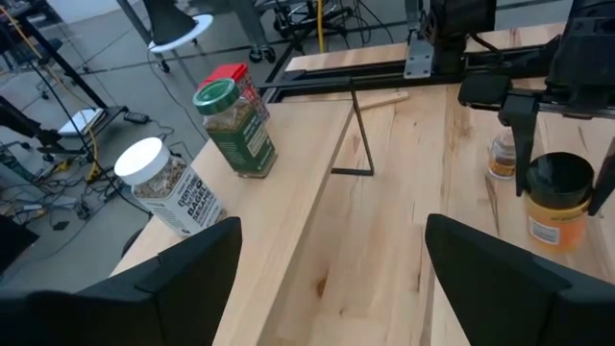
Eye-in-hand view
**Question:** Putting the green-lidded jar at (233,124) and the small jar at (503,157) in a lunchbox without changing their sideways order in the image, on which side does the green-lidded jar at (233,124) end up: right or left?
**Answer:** left

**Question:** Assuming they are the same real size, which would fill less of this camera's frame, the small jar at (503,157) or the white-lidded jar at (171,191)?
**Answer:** the small jar

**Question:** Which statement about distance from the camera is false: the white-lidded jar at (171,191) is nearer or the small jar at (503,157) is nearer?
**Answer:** the small jar is nearer

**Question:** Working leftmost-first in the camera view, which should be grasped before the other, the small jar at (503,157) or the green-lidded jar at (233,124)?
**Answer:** the green-lidded jar

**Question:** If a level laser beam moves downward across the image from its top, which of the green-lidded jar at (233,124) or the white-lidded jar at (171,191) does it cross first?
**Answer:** the green-lidded jar

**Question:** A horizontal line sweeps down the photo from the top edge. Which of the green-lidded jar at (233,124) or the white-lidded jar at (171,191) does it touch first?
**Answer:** the green-lidded jar

